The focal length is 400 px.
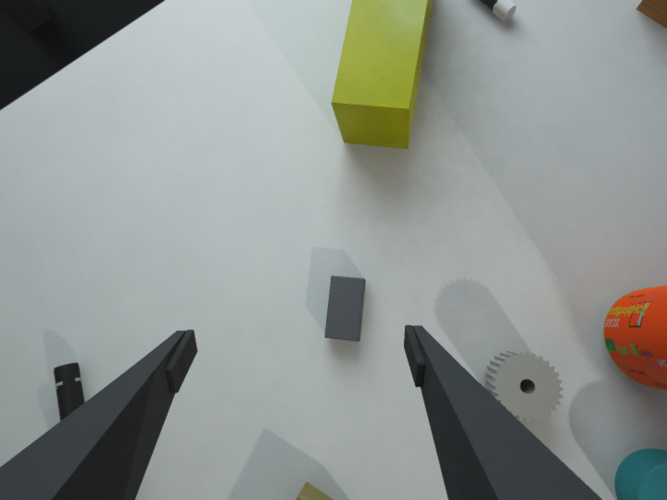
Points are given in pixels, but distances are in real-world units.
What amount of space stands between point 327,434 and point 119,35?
33.9cm

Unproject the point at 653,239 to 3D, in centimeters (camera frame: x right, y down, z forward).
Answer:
(18.2, -0.6, 22.8)

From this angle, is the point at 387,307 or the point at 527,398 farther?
the point at 387,307

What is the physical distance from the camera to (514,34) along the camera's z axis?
0.265 metres

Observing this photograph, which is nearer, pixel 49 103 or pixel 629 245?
pixel 629 245

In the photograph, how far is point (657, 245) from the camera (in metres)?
0.227

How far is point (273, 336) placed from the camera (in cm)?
25.4

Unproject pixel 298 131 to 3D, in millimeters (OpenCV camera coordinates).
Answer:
(-24, -83, 279)

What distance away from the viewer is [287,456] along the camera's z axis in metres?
0.239

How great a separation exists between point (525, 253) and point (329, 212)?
12.3 cm

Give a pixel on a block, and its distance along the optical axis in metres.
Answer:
(345, 308), 0.238 metres

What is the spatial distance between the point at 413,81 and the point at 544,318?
153 millimetres

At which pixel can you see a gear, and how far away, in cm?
[534, 389], 20.3 cm

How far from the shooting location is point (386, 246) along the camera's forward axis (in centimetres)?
25.3

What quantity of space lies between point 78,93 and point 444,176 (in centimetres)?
29.1

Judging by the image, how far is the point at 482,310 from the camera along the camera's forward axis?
236 mm

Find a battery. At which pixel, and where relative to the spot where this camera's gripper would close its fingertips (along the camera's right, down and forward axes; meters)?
[69,388], offset (-0.159, 0.060, 0.125)

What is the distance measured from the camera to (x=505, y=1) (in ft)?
0.852

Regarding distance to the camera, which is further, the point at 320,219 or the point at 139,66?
the point at 139,66

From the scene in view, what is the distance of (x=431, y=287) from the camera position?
9.59 inches
